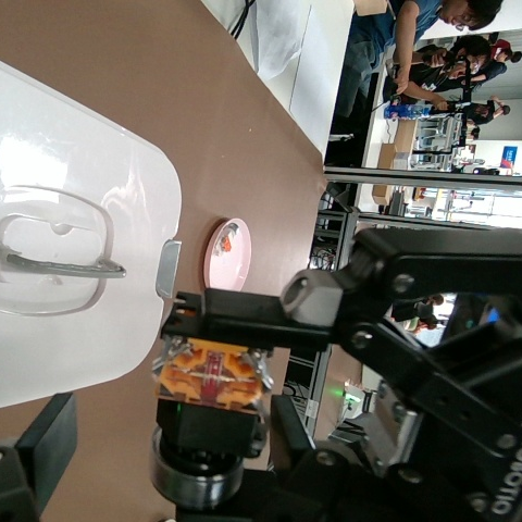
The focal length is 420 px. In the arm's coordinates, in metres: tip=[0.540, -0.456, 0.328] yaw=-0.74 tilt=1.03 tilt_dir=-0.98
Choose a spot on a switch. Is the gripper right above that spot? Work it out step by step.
Switch: pixel (212, 424)
Where the gripper would land: (167, 423)
Offset right in the image ≈ 0.010 m
Offset up in the image ≈ -0.002 m
Image right, in the arm's axes = (cos(yaw), sin(yaw)) = (cos(-0.74), sin(-0.74)) = (0.738, -0.674)
Image up, in the arm's axes = (-sin(yaw), cos(yaw)) = (0.674, 0.738)
Move = offset right × image right + offset up × image up = 0.010 × (0.738, -0.674) + (-0.002) × (0.674, 0.738) = (0.006, -0.008) m
Goal = tip + move = (0.540, -0.456) + (0.006, -0.008) = (0.546, -0.464) m
Length of the move = √(0.006² + (-0.008)²) = 0.010 m
Lined up (within 0.02 m)? 0.010 < 0.02, so yes
